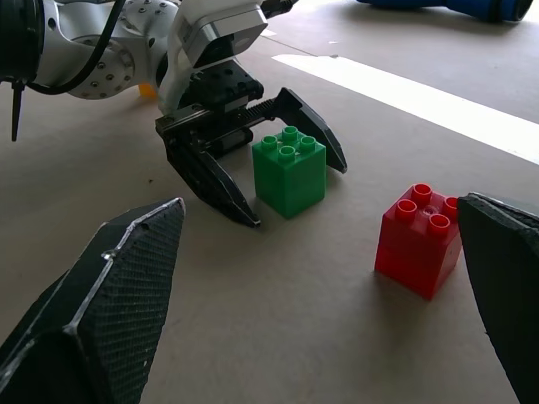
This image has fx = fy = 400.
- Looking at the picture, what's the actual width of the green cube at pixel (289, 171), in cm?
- It's about 4.3 cm across.
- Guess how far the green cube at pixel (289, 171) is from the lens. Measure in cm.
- I'd say 21.6 cm.
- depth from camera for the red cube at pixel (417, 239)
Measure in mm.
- It's 176 mm away.
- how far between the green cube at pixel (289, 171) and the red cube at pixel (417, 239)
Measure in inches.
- About 3.0 in, straight-line.
